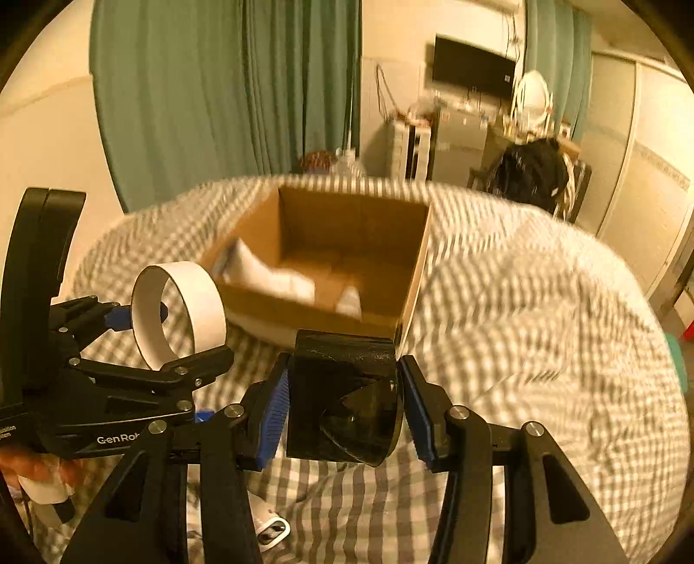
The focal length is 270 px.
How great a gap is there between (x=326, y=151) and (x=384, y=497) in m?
2.465

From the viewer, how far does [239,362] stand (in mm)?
296

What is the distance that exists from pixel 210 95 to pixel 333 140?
3.956 ft

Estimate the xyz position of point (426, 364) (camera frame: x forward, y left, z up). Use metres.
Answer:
(0.249, -0.079, -0.072)

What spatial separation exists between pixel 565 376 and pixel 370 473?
27.1 cm

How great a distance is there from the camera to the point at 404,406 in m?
0.099

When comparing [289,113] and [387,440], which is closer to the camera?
[387,440]

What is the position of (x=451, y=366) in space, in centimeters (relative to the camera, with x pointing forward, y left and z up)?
(22.8, -9.7, -6.9)

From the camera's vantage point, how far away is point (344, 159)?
5.136ft

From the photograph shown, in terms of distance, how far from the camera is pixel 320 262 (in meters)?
0.395

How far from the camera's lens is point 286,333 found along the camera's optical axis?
0.261m

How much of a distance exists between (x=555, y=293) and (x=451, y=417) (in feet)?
1.130

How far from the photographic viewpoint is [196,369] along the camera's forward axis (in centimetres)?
11.3

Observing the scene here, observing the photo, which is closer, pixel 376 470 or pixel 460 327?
pixel 376 470

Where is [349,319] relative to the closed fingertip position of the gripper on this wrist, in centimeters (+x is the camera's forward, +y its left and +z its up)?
(8.0, -0.1, 1.4)

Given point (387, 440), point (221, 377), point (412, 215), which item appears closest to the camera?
point (387, 440)

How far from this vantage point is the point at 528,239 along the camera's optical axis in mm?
452

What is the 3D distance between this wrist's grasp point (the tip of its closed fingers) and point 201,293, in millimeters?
93

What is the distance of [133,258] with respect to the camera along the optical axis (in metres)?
0.296

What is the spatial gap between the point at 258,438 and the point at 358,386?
1.93 inches

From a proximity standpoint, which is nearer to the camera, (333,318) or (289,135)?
(333,318)

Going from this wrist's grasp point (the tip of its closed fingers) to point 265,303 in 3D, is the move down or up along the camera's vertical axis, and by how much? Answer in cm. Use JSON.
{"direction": "up", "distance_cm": 2.6}

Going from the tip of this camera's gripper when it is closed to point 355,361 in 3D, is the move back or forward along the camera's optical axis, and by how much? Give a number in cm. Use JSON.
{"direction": "back", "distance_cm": 2.2}

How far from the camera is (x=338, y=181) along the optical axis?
548 millimetres

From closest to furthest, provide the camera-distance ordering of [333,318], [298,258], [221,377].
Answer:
[333,318]
[221,377]
[298,258]

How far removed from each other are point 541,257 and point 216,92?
1869 mm

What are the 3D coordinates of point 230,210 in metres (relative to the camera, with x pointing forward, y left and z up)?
(0.455, 0.218, 0.152)
